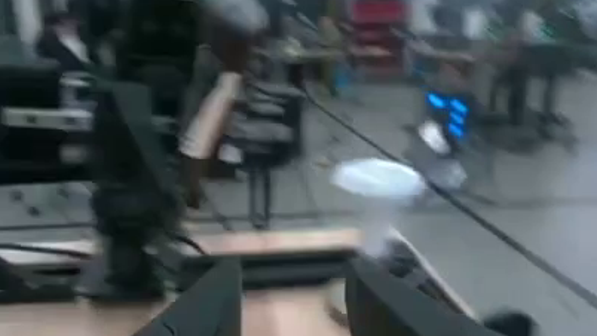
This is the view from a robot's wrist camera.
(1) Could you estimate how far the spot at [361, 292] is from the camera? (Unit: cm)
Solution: 9.3 centimetres or so.
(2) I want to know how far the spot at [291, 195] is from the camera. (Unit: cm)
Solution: It's about 321.2 centimetres away.
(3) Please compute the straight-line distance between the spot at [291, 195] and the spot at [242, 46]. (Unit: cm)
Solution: I'd say 295.0 centimetres.
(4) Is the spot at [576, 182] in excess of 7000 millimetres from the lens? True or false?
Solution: False
